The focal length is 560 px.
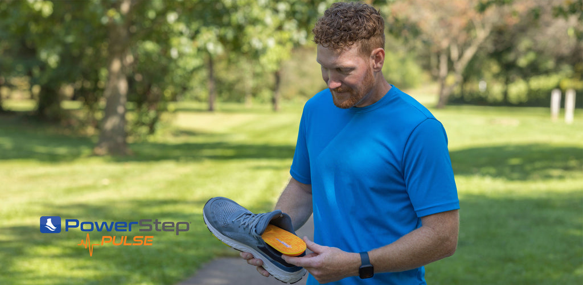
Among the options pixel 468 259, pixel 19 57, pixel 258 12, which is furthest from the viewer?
pixel 19 57

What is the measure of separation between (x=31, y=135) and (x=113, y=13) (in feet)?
43.2

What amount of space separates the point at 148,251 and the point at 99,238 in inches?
36.8

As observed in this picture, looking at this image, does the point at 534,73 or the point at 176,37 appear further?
the point at 534,73

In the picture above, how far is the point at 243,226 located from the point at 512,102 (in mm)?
44346

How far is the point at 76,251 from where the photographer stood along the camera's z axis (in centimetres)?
666

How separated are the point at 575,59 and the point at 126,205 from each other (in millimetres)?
34608

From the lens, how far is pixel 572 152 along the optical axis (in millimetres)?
16125

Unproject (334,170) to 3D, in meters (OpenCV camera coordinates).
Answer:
(0.17, 0.11, 2.23)

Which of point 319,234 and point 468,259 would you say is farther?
point 468,259

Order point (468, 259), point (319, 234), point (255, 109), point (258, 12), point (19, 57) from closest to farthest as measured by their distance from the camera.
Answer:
point (319, 234) → point (468, 259) → point (258, 12) → point (19, 57) → point (255, 109)

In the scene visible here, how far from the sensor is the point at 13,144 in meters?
20.2

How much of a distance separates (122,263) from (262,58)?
7307 millimetres

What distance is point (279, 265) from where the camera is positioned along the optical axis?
2.28m

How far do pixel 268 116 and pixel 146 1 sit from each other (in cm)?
2182

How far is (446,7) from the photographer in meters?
35.2

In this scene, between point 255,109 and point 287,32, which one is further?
point 255,109

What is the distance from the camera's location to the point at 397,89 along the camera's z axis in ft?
7.32

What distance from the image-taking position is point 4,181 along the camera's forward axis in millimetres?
12305

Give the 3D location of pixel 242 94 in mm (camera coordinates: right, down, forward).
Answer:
(-5085, -4938, 58094)

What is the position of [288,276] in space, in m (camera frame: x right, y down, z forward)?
(-0.01, 0.54, 2.29)

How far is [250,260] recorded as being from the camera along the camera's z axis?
239 cm

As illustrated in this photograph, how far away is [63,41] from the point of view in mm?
15531
